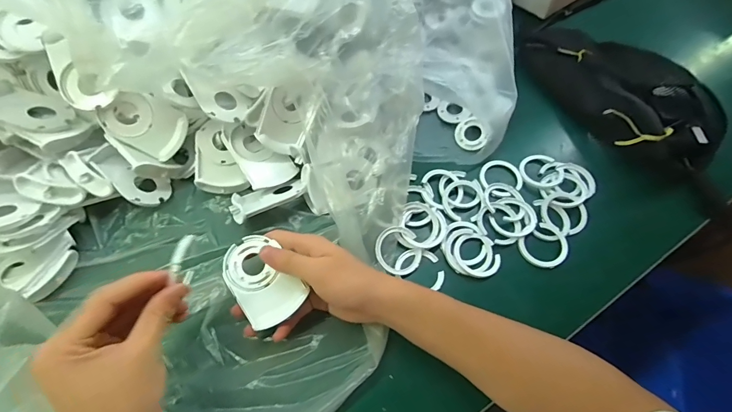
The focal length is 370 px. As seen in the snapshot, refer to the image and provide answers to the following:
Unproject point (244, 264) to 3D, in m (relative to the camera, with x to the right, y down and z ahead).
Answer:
(-0.112, 0.054, 0.344)

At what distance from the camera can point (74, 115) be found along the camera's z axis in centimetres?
40.8

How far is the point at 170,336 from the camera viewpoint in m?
0.353

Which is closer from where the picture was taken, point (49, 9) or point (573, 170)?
point (49, 9)

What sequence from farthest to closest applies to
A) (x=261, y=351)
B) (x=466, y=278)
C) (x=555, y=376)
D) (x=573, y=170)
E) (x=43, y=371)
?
1. (x=573, y=170)
2. (x=466, y=278)
3. (x=261, y=351)
4. (x=555, y=376)
5. (x=43, y=371)

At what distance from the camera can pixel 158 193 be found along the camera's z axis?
0.416m

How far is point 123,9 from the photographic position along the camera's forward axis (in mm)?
407

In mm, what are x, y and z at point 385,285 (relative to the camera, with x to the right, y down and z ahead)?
(17, 68, 319)

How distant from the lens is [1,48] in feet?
1.206

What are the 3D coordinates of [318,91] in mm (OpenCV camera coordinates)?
(-49, -119, 389)

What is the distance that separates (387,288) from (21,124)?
39.4 cm

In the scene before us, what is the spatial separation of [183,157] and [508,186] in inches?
15.43

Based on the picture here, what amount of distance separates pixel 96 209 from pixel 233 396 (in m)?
0.256

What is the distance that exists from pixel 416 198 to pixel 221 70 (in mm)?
245

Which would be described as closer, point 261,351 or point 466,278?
point 261,351

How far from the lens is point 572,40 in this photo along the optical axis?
1.807 ft

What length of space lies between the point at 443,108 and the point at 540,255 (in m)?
0.225

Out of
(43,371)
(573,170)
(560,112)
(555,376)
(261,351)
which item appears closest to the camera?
(43,371)

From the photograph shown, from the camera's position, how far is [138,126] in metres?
0.403

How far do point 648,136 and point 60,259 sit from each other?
64.1cm

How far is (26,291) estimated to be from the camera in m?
0.355

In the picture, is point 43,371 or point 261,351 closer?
point 43,371

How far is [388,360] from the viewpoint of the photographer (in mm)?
349
